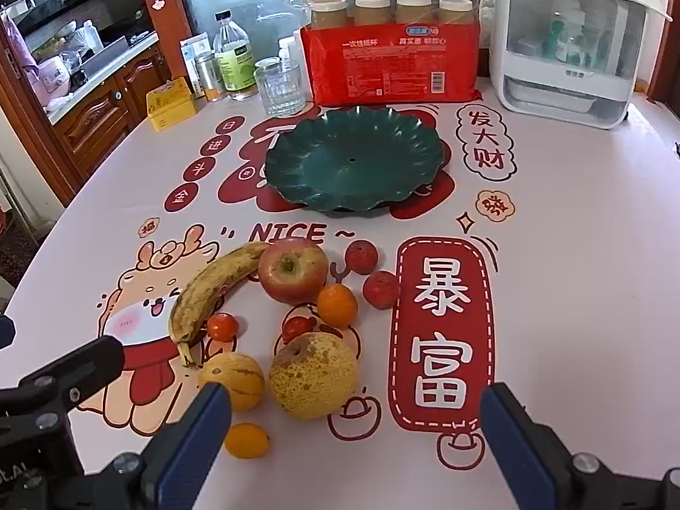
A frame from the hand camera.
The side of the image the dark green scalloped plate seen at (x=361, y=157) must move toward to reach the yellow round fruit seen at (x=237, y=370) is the left.
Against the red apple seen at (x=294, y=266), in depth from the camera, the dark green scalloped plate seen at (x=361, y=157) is farther.
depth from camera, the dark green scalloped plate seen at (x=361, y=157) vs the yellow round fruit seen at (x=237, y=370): farther
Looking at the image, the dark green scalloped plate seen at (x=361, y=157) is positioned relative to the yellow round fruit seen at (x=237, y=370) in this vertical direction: up.
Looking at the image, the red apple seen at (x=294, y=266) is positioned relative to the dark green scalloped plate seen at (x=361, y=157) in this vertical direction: down.
